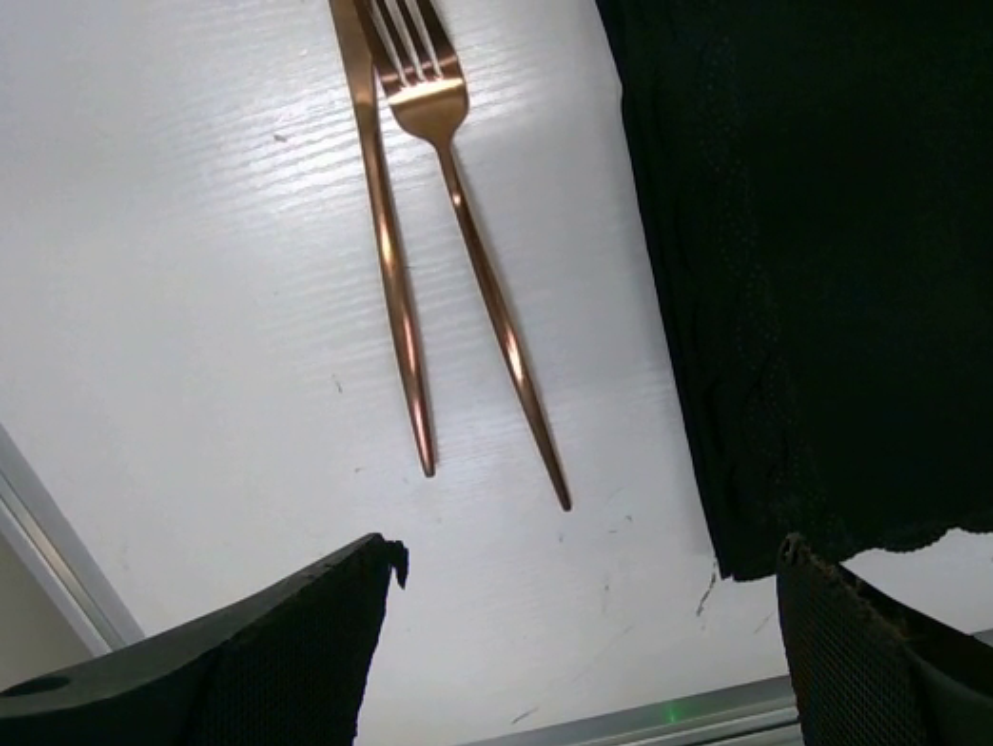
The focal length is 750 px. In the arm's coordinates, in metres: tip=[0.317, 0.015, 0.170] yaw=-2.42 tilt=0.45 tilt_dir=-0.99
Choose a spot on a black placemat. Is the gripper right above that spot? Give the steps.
Black placemat: pixel (843, 157)
Going straight down, the gripper lands at: (569, 336)
Gap right in the image ~ 0.097 m
Gap up in the image ~ 0.066 m
Image right, in the arm's axes = (cos(yaw), sin(yaw)) = (cos(-2.42), sin(-2.42)) = (-0.751, -0.661)
Image up, in the arm's axes = (-sin(yaw), cos(yaw)) = (0.661, -0.751)
Move = gap right * image right + gap up * image up = 0.097 * (-0.751, -0.661) + 0.066 * (0.661, -0.751) = (-0.029, -0.114) m
New position = tip + move = (0.317, 0.015) + (-0.029, -0.114) = (0.288, -0.099) m
Distance to move = sqrt((-0.029)**2 + (-0.114)**2) = 0.118 m
Lined up (within 0.02 m)? 0.118 >= 0.02, so no
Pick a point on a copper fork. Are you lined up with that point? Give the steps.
Copper fork: pixel (421, 75)
Going straight down, the gripper lands at: (569, 336)
Gap right in the image ~ -0.048 m
Gap up in the image ~ 0.092 m
Image right, in the arm's axes = (cos(yaw), sin(yaw)) = (cos(-2.42), sin(-2.42)) = (-0.751, -0.661)
Image up, in the arm's axes = (-sin(yaw), cos(yaw)) = (0.661, -0.751)
Move = gap right * image right + gap up * image up = -0.048 * (-0.751, -0.661) + 0.092 * (0.661, -0.751) = (0.097, -0.037) m
New position = tip + move = (0.317, 0.015) + (0.097, -0.037) = (0.414, -0.022) m
Distance to move = sqrt(0.097**2 + (-0.037)**2) = 0.104 m
Lined up (within 0.02 m)? 0.104 >= 0.02, so no
